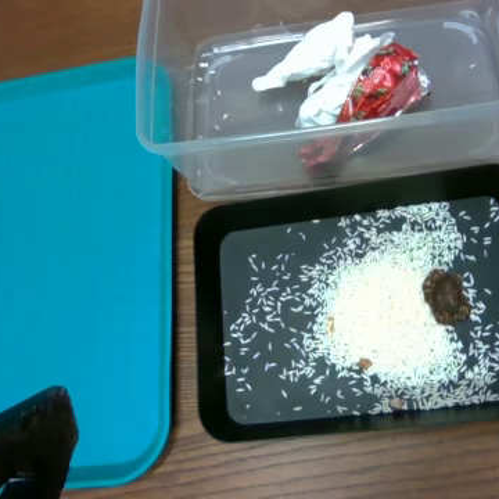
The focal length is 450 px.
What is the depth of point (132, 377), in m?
0.39
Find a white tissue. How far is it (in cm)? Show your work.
Pixel: (323, 47)
Edges: (262, 90), (352, 27)
Span in the image = √((352 − 262)² + (90 − 27)²) = 110 px
Physical span ≈ 10.0 cm
Depth = focal length × physical span ÷ span in the image = 450 × 10.0 ÷ 110 = 40.9 cm
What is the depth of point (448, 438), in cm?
33.4
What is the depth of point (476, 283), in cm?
36.2
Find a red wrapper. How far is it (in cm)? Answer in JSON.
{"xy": [391, 89], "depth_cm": 38.2}
